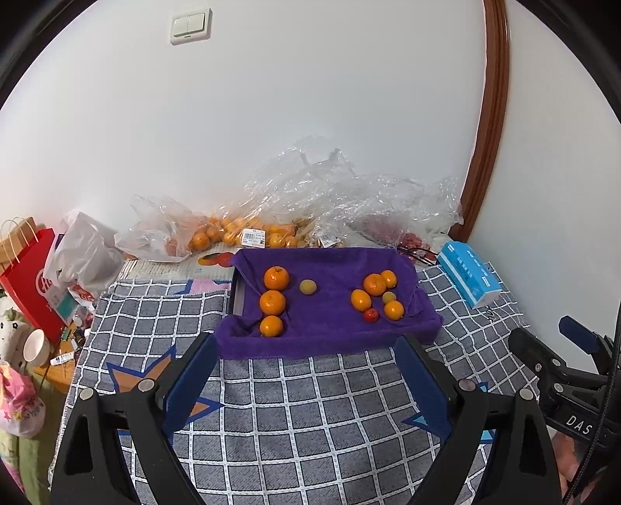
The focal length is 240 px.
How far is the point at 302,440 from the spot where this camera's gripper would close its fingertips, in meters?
0.192

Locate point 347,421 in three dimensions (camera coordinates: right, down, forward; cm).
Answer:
(5.1, 19.0, 25.3)

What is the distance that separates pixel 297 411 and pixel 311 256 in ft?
0.953

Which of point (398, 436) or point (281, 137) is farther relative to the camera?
point (281, 137)

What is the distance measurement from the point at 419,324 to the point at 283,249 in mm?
283

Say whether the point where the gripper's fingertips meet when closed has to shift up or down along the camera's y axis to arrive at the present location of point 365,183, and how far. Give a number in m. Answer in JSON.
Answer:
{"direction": "up", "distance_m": 0.200}

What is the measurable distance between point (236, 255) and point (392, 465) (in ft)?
1.374

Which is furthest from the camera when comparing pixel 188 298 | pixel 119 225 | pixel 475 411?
pixel 119 225

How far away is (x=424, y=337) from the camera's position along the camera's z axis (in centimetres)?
33.9

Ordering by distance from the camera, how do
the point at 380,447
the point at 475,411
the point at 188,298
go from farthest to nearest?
the point at 188,298 > the point at 380,447 > the point at 475,411

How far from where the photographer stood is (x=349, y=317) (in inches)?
15.09

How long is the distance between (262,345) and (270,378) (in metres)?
0.046

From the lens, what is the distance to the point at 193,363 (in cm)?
8.3

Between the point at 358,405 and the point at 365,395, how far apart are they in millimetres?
20

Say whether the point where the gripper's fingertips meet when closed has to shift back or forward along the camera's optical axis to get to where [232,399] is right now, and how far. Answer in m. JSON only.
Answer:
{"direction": "forward", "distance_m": 0.131}

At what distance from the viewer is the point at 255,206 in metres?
0.487

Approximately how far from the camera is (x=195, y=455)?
19.2 centimetres

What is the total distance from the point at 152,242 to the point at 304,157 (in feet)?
1.054

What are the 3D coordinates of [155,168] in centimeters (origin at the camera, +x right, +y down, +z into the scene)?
(-35.7, -24.0, 44.5)

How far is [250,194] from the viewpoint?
0.465 metres

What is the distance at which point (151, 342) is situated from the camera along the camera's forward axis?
30.9cm

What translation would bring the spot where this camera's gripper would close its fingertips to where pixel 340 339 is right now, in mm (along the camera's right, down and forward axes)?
(46, 60, 184)

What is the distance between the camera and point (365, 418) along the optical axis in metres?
0.257

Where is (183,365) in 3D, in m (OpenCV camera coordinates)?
(-0.048, 0.037, 0.079)

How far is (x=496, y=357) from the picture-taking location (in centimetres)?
31.2

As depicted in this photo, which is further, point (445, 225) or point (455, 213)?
point (445, 225)
